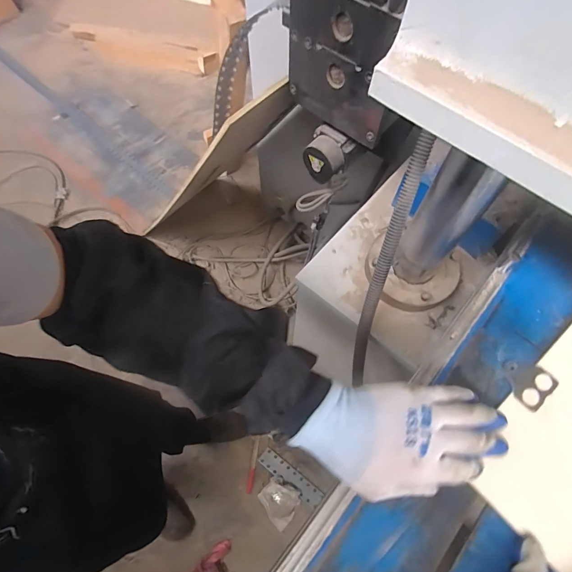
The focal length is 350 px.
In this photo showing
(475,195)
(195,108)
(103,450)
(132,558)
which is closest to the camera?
(475,195)

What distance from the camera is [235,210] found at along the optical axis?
173.6 cm

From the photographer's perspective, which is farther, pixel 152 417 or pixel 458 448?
pixel 152 417

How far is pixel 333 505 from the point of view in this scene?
31.9cm

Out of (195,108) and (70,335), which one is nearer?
(70,335)

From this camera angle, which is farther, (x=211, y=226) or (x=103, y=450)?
(x=211, y=226)

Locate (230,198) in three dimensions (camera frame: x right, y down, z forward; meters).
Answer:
(-0.271, -0.417, 1.784)

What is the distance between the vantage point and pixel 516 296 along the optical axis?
41.9 cm

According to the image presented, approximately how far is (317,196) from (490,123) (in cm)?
60.6

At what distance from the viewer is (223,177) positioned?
6.093 ft

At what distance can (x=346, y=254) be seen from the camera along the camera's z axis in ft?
1.897

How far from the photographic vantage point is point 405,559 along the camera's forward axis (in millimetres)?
296

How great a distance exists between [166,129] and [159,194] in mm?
450

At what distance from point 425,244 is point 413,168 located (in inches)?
4.15

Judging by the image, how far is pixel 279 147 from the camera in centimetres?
136.1

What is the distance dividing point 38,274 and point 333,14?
1.594 feet

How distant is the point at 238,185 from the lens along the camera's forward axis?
1818mm

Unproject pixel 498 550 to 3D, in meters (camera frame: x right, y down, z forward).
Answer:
(0.195, 0.244, 0.298)

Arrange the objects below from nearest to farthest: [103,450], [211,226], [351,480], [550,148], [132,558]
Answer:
[550,148], [351,480], [103,450], [132,558], [211,226]

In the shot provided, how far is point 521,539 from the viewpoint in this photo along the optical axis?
302 mm

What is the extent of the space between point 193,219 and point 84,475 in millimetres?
1185

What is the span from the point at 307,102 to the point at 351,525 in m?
0.623

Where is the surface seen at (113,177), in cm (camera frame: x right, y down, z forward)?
(-89.5, -55.3, 192.1)
